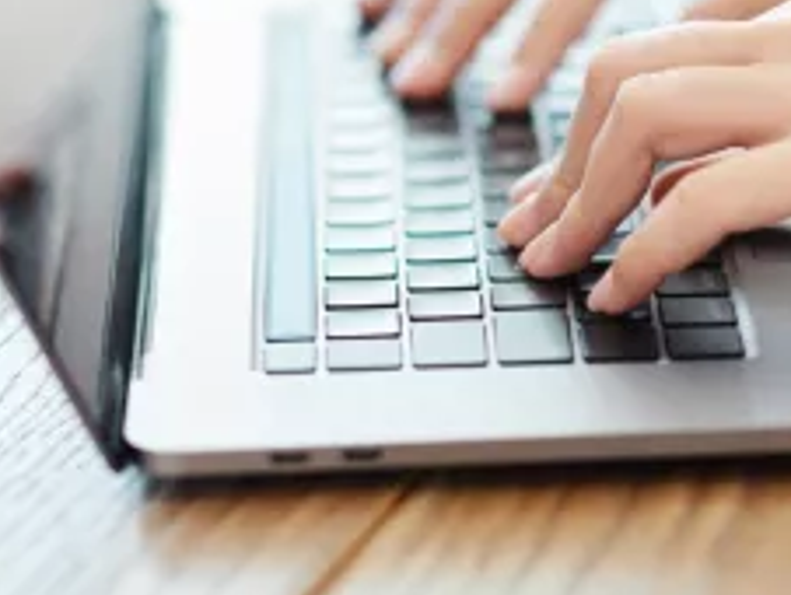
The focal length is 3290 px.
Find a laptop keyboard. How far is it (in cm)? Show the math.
Location: (453, 246)
Opposite edges: (271, 183), (736, 358)
Size in the image = √((736 − 271)² + (358 − 183)²) = 497 px
Physical size ≈ 12.4 cm
Distance from the camera = focal length × physical size / size in the image = 3290 × 12.4 / 497 = 82.1 cm
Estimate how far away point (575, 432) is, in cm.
76.1
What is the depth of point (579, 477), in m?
0.77
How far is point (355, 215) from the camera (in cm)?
84.6
